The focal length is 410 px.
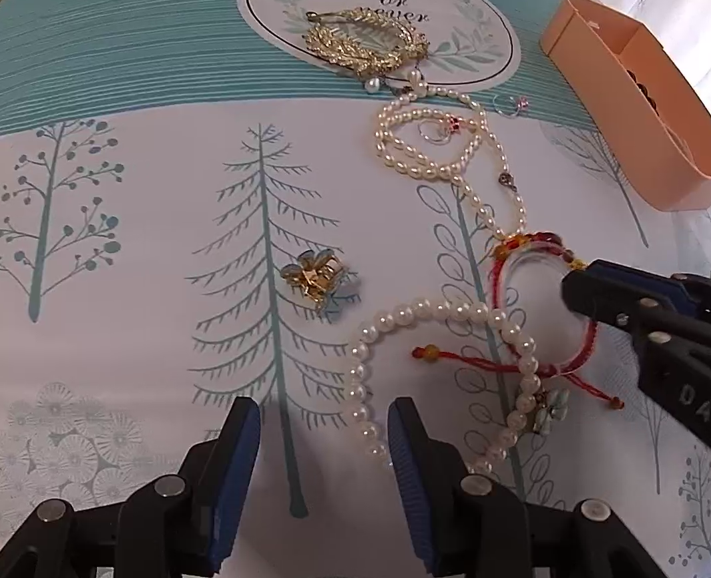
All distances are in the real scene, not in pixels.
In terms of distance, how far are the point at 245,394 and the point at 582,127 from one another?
0.847 ft

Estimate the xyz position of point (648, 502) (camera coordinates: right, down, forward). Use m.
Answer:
(0.153, 0.107, 0.149)

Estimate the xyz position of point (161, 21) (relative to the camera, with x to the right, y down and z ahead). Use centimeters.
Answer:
(-12.0, -17.2, 19.9)

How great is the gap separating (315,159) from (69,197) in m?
0.115

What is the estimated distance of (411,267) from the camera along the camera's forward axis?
166 mm

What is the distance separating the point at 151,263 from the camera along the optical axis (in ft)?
0.479

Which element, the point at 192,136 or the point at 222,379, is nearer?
the point at 222,379

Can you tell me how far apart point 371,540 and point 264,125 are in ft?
0.594

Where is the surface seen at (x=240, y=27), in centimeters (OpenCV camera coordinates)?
(-6.7, -16.0, 20.5)

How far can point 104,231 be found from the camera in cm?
14.6

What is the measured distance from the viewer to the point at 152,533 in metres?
0.059

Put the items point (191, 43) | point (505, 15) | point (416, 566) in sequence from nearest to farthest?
point (416, 566), point (191, 43), point (505, 15)

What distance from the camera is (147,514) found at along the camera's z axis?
2.49 inches

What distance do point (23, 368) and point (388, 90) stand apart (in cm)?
21.9

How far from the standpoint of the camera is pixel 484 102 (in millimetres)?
215

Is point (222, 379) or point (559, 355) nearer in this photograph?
point (222, 379)

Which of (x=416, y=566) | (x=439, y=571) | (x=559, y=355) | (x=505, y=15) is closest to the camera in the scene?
(x=439, y=571)

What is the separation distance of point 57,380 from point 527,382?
186 mm

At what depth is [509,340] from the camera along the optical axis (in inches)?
6.38

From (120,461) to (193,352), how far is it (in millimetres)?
49

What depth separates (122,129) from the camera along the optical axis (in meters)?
0.165

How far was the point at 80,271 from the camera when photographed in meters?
0.139

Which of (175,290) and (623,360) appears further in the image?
(623,360)
